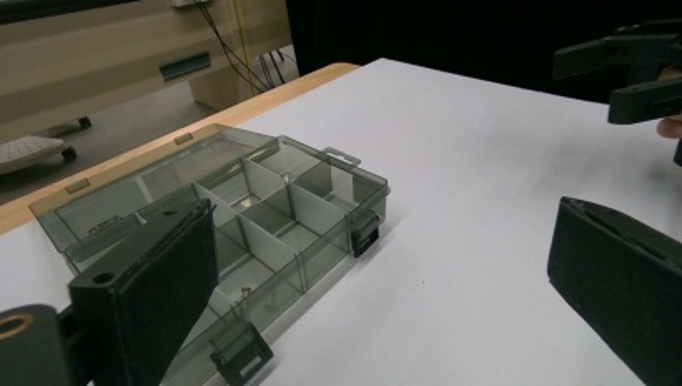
Compute the depth of the surface at (65, 74) in camera coordinates.
=> 1.105 meters from the camera.
How far away does the surface at (563, 250) sit from the point where this was shot?
=> Its depth is about 0.085 meters.
Give me the range from the camera to the surface at (252, 295).
=> The camera is 0.203 meters from the surface at (252, 295).
Find the depth of the surface at (591, 142).
=> 0.384 meters, roughly.
The surface at (108, 237) is how far from the camera?
=> 0.257 meters or so.
What's the as-the-crow-flies distance from the surface at (108, 237) to the surface at (163, 190)?
=> About 0.101 meters.
quick q: the surface at (163, 190) under 0.86 meters from the cam? Return a boolean.
=> true
Can you measure the surface at (252, 295) to the surface at (563, 250)?
=> My estimate is 0.162 meters.
